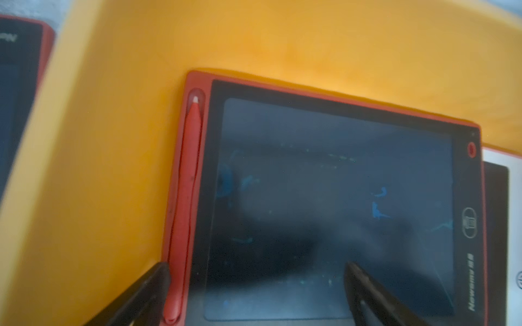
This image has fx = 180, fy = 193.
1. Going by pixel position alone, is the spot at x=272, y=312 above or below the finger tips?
below
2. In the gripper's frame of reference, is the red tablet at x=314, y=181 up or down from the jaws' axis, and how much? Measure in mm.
24 millimeters up
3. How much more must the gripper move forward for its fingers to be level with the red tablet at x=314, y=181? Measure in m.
0.042 meters
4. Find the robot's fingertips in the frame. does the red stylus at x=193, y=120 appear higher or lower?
higher
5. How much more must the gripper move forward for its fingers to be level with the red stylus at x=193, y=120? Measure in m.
0.042 meters
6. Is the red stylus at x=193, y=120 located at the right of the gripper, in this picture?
no
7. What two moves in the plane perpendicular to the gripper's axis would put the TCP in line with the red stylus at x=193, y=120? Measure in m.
0.037 meters to the left / 0.063 meters up
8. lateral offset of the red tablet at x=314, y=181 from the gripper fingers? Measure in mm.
38 millimeters to the right
